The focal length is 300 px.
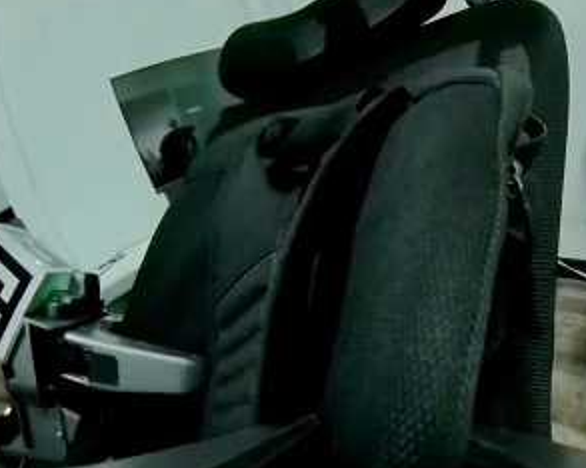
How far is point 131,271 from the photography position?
508 mm

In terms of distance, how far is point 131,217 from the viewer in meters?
1.123

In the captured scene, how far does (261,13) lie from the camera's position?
1330 millimetres

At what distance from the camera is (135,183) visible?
1128mm

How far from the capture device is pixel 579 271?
1.004 metres

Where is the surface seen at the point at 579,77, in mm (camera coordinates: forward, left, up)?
(731, -979, 610)

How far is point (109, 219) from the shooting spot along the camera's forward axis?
108.6 cm

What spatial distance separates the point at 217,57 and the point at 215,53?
1.7cm

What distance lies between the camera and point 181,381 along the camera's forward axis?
0.568 ft

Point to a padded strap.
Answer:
(417, 275)

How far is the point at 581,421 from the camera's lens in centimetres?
54.3

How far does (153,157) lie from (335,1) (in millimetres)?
757

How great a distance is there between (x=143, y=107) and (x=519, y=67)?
1.012m

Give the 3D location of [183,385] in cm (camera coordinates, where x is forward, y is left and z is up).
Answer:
(17.2, 7.0, -9.0)

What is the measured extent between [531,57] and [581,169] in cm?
109.3
